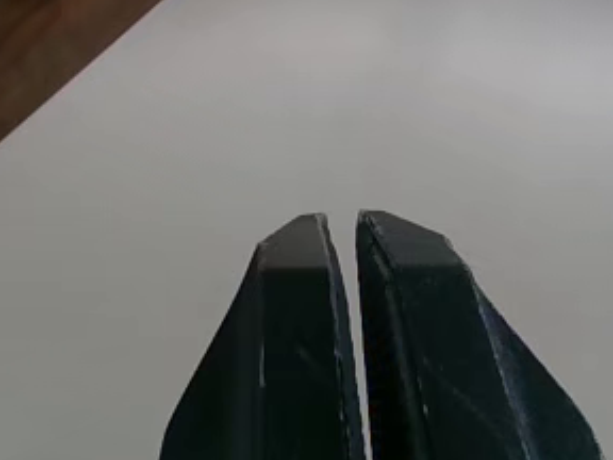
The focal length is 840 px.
Q: When you look at this picture and think about how far things are from the camera, which would you say is nearer, the spot at pixel column 207, row 358 or the spot at pixel column 39, row 39? Answer in JSON.
A: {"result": "spot at pixel column 207, row 358"}
Q: Need depth of the rack @ column 13, row 47 from the camera. [centimetres] Answer in JSON.
A: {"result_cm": 19.8}
Q: Give the 3D distance separating the rack @ column 13, row 47 and the spot at pixel column 207, row 358. [centimetres] Answer in JSON.
A: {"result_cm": 14.9}
Q: I want to know how far the spot at pixel column 365, row 239 is from the camera. [centimetres] Answer in JSON.
A: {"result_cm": 9.3}
Q: Along the viewing direction, how far away is the spot at pixel column 452, row 426, in centimetres? Answer in JSON.
A: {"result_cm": 6.6}
Q: Is the separation between the spot at pixel column 469, row 395 and the camera under 4.1 cm? Answer in JSON.
A: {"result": false}
Q: Checking: how far is the spot at pixel column 465, row 326 from my camera right now, in centimetres? Answer in JSON.
A: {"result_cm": 7.6}
